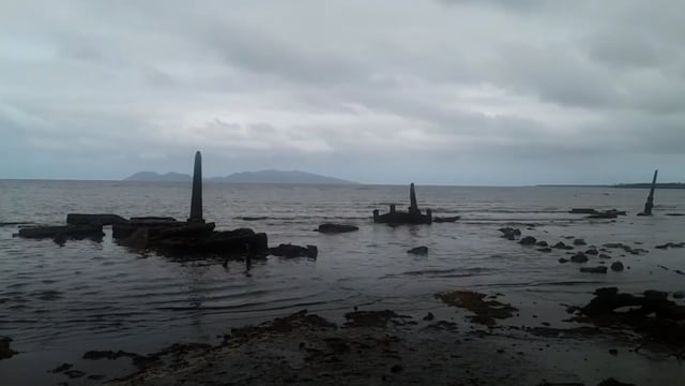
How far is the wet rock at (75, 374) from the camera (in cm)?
973.4
